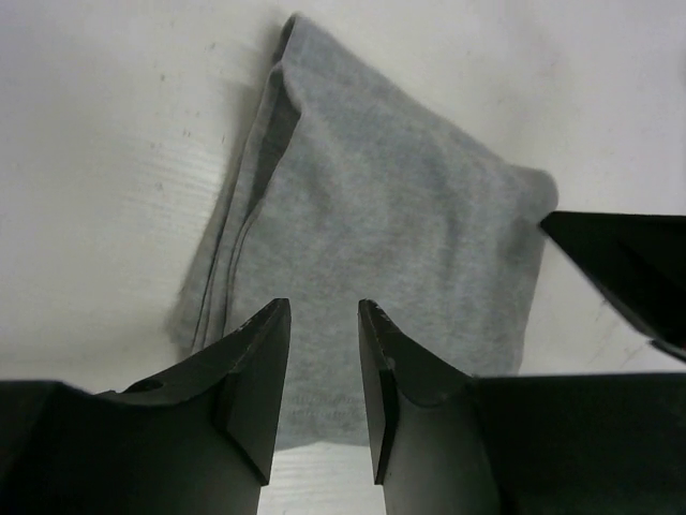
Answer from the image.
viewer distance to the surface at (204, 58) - 18 cm
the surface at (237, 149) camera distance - 19 cm
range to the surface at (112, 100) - 17 cm
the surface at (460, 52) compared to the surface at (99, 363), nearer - the surface at (99, 363)
